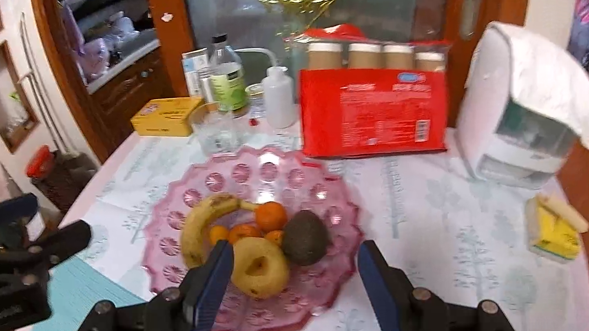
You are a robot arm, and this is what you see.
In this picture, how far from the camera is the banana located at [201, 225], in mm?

about 308 millimeters

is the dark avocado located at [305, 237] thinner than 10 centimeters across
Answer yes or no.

yes

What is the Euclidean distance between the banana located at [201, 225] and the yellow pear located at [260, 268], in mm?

about 106 millimeters

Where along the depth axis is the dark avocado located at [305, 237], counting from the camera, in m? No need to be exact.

about 0.27 meters

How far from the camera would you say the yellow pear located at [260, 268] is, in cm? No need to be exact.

about 26 centimeters

